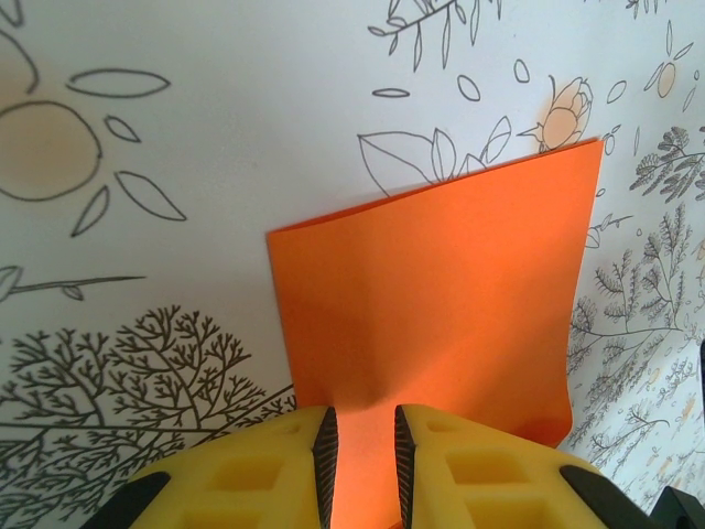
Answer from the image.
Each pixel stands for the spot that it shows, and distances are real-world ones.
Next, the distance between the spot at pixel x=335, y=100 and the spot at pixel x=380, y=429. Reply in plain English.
A string stretched from the spot at pixel x=335, y=100 to the spot at pixel x=380, y=429 would measure 7.5 centimetres.
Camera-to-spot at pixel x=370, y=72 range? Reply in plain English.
The range from the camera to the spot at pixel x=370, y=72 is 7.1 centimetres.
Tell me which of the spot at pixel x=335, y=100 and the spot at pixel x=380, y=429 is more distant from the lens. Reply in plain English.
Between the spot at pixel x=335, y=100 and the spot at pixel x=380, y=429, the greater distance from the camera belongs to the spot at pixel x=380, y=429.
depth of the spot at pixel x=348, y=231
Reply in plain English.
Along the camera's viewing axis, the spot at pixel x=348, y=231 is 7.9 centimetres out.
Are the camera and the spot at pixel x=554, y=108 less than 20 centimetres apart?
Yep
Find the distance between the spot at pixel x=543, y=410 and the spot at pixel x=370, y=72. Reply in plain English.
The spot at pixel x=543, y=410 and the spot at pixel x=370, y=72 sit about 12.9 centimetres from each other.
